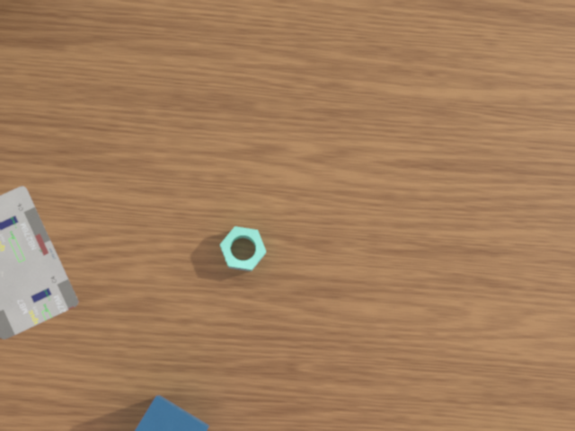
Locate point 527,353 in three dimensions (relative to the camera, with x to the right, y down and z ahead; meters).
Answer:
(0.156, 0.090, 0.763)

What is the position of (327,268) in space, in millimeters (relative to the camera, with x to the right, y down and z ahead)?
(26, 34, 764)

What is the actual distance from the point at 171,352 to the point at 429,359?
166 mm

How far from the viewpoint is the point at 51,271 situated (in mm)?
753

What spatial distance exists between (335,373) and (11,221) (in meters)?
0.231

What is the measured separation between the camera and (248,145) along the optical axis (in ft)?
2.535

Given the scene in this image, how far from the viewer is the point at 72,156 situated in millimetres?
765

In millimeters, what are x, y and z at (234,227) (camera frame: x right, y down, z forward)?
(-34, 8, 751)

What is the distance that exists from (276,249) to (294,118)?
0.287ft

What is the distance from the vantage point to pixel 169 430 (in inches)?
27.89

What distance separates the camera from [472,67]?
31.03 inches

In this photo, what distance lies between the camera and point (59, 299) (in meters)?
0.751

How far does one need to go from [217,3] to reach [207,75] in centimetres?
5.1

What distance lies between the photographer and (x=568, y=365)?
2.503 ft

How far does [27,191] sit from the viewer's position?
2.493 feet

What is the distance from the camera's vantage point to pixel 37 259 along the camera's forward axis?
75.4 centimetres

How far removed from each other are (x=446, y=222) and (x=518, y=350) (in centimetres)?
9.5

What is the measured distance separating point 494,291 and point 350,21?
0.667 feet
